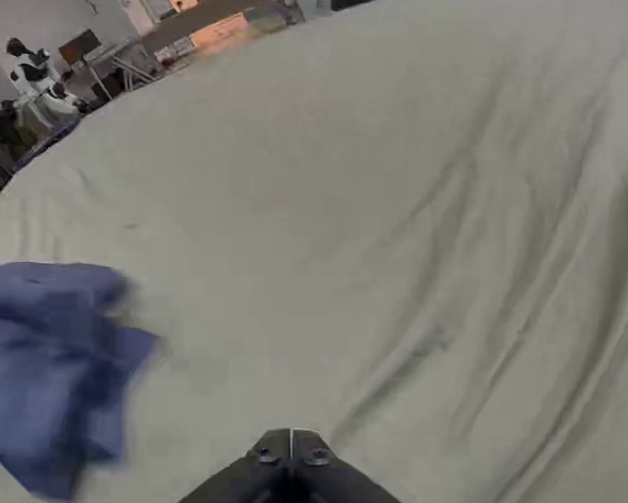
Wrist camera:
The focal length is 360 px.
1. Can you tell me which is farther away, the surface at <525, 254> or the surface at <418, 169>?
It would be the surface at <418, 169>.
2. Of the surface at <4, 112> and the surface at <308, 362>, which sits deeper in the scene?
the surface at <4, 112>
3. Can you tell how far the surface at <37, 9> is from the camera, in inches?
Around 139.6 in.
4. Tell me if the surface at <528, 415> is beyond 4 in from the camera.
yes
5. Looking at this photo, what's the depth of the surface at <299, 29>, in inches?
It's roughly 31.4 in from the lens.
